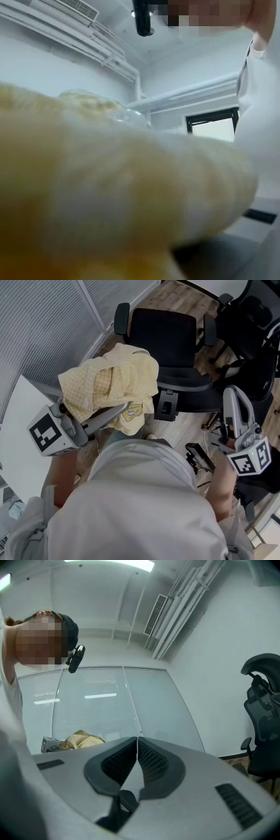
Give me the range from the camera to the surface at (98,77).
2.41 metres

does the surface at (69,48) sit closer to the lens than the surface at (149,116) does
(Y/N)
Y

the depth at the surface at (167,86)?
2.64 metres

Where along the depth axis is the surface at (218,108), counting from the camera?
2.38 metres

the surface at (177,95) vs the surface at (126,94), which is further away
the surface at (126,94)

